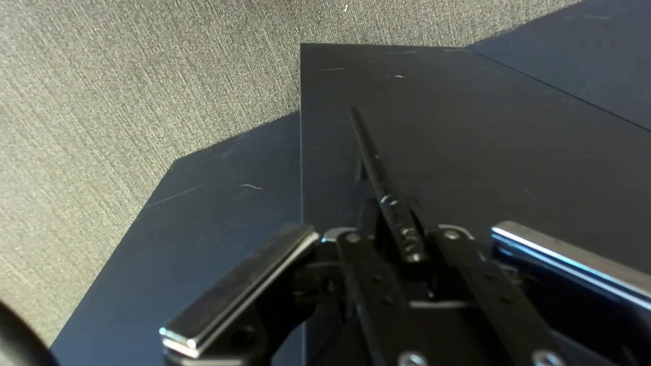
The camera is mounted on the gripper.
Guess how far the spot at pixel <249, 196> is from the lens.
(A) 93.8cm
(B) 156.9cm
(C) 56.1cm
(C) 56.1cm
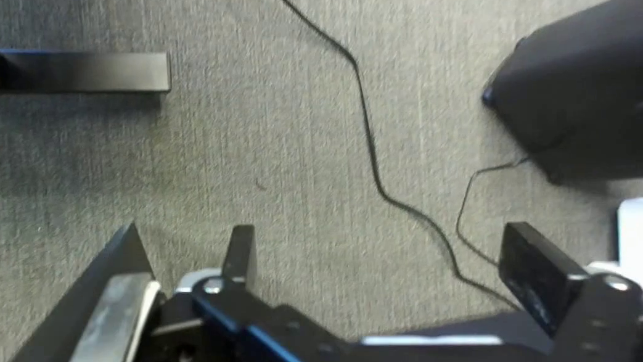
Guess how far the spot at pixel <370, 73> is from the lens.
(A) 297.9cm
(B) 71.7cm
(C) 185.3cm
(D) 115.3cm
(D) 115.3cm
